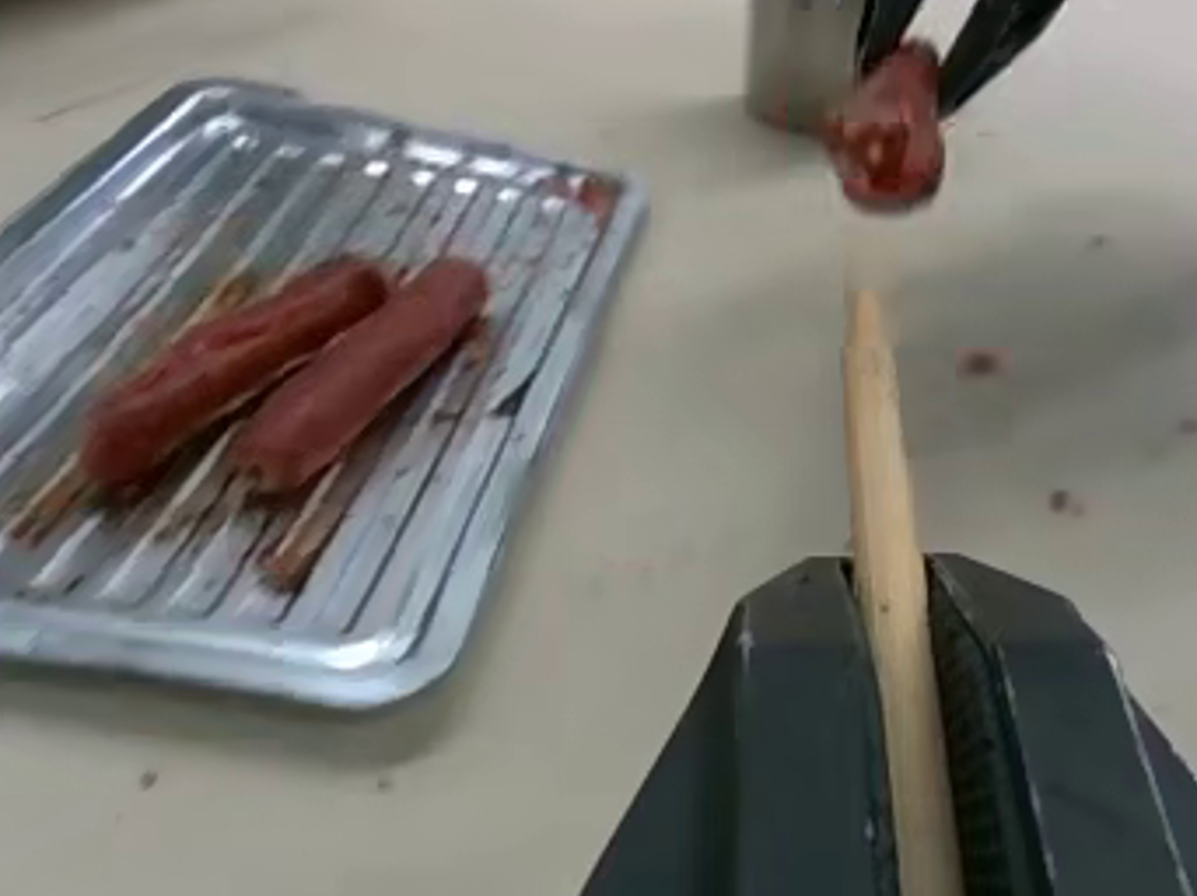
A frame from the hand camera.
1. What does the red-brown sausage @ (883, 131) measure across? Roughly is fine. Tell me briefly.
Close to 1 inch.
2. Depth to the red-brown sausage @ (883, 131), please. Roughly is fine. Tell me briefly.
Close to 12 inches.
